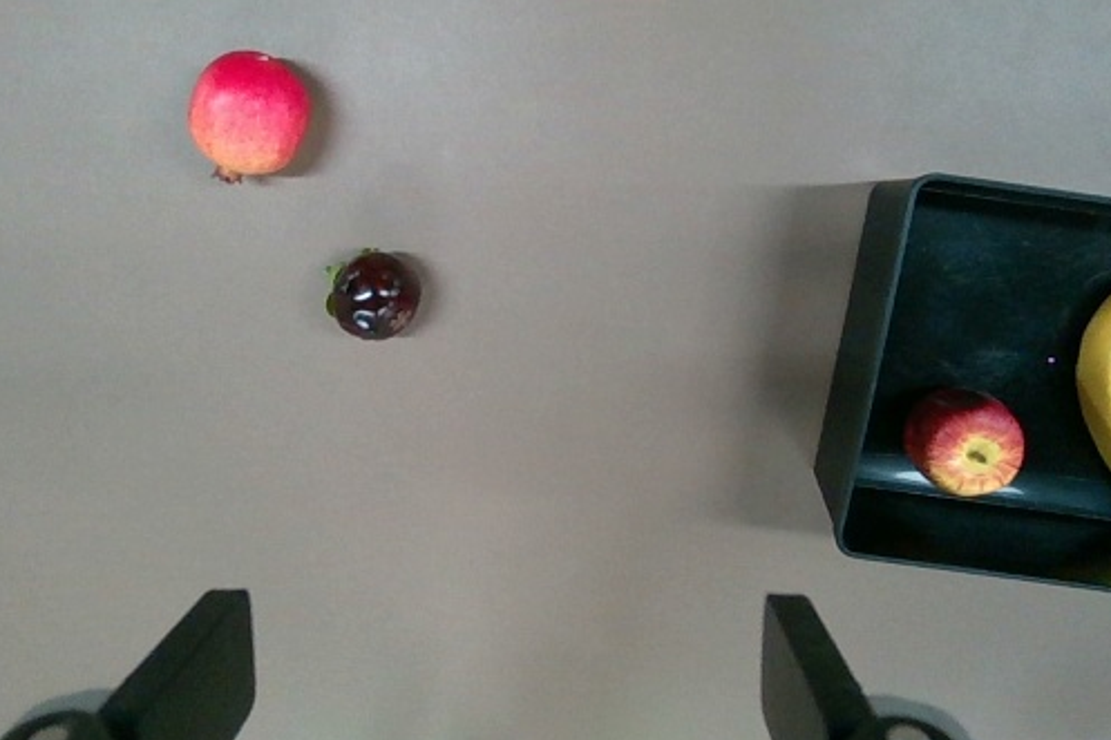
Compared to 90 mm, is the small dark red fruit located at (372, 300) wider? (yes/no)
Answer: no
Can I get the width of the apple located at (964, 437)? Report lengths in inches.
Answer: 2.9 in
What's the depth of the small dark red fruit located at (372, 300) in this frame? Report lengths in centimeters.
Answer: 57.5 cm
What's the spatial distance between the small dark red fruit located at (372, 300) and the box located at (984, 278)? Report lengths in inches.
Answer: 16.7 in
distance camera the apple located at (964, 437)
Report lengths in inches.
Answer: 22.2 in
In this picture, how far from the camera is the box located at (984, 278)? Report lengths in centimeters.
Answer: 60.4 cm
